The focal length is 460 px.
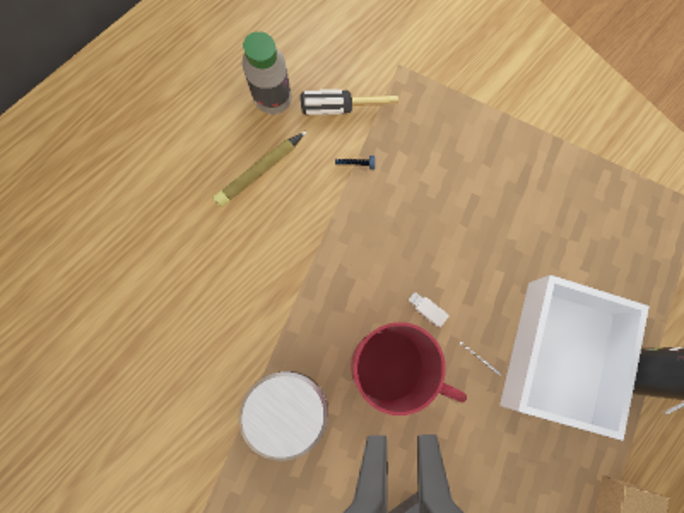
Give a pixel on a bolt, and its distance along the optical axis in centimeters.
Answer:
(358,161), 53.1 centimeters

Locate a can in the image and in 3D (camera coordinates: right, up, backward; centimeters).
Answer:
(283,416), at (-5.3, -15.8, -44.8)

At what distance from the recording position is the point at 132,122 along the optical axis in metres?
0.553

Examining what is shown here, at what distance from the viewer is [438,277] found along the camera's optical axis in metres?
0.513

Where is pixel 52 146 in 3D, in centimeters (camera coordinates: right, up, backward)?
(-29.5, 10.9, -54.6)

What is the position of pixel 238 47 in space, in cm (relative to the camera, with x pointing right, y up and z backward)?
(-11.0, 23.3, -57.4)

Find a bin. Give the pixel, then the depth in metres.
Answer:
[575, 356], 0.490 metres

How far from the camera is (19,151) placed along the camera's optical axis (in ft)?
1.787

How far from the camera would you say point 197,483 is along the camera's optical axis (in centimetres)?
47.0

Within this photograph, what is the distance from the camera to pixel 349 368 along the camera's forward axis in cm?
49.2

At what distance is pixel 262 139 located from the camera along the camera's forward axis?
55.0 cm

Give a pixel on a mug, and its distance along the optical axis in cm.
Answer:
(400, 370), 48.7 cm

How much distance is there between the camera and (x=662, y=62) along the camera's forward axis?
1.558 meters

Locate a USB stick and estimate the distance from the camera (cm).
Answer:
(428, 310), 49.6 cm

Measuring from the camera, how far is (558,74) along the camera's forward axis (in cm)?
57.2

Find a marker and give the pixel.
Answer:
[257, 170]
